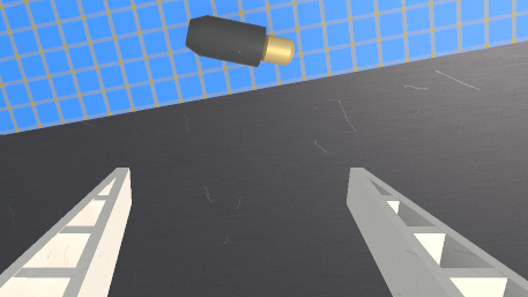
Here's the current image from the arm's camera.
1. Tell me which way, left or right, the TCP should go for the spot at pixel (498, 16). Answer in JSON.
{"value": "right"}
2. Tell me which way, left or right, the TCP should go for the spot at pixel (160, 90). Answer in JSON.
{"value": "left"}
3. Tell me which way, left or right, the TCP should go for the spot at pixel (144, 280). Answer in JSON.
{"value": "left"}
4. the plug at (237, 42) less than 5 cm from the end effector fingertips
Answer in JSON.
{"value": false}
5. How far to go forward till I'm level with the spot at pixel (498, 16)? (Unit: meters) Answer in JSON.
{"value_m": 0.081}
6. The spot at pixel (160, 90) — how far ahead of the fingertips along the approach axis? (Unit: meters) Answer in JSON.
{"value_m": 0.083}
